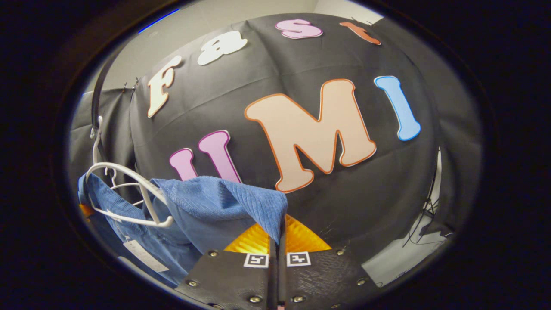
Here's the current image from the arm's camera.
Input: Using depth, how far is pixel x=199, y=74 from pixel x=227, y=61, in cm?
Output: Close to 12.5 centimetres.
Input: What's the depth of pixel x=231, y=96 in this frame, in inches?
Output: Around 14.8 inches.
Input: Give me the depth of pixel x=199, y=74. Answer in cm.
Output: 37.9 centimetres, roughly.
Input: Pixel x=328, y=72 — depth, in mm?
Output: Looks like 339 millimetres.
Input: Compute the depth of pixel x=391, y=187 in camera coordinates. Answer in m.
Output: Close to 0.367 metres.
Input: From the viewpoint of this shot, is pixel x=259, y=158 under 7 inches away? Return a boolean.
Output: false
